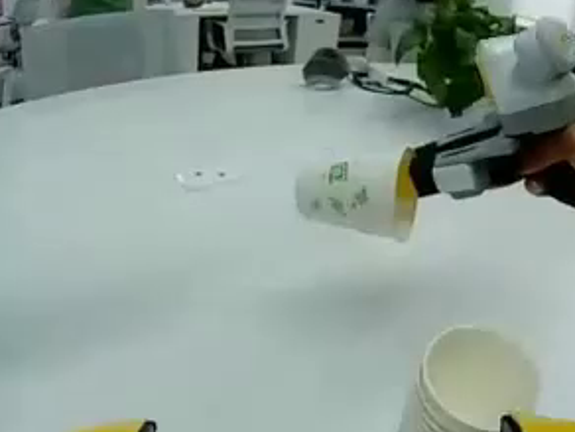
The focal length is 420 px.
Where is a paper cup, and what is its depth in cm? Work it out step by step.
Location: (357, 194)
Opposite edges: (301, 209), (414, 196)
Size in pixels = sqrt((414 - 301)**2 + (209 - 196)**2) = 114 px
Physical size ~ 9.1 cm
Distance = focal length * physical size / size in pixels = 420 * 9.1 / 114 = 33.5 cm
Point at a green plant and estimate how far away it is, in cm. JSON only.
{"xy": [444, 36], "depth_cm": 74.0}
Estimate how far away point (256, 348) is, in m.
0.350
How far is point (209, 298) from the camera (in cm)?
39.1
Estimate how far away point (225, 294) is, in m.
0.399
